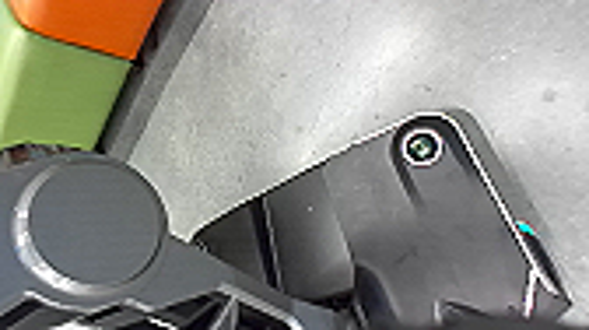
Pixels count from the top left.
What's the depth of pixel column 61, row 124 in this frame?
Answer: Maybe 48.0 inches.
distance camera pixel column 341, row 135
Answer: 32.9 inches from the camera.
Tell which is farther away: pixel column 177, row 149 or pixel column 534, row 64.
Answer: The farther one is pixel column 177, row 149.
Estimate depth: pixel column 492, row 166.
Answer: It's about 17.8 inches away.
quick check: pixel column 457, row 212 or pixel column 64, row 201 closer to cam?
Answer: Pixel column 64, row 201 is closest.
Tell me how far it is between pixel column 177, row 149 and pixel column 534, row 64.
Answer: Estimated: 43.9 inches.
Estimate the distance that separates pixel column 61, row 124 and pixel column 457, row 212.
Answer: They're about 54.6 inches apart.
